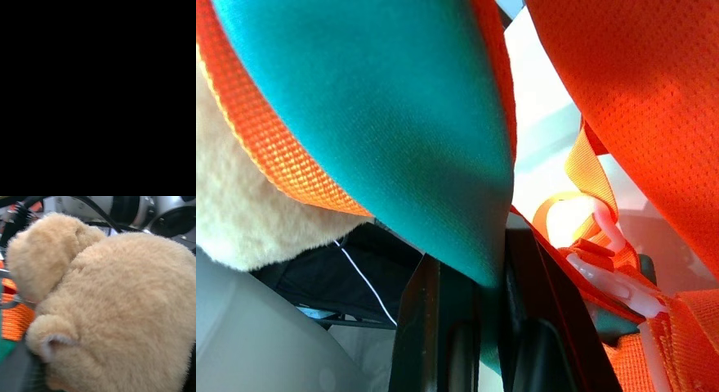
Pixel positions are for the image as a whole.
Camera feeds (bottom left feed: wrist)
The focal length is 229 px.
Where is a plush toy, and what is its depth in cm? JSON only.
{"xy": [123, 318], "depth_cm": 6.8}
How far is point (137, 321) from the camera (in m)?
0.07
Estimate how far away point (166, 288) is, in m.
0.07
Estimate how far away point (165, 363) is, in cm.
6.9
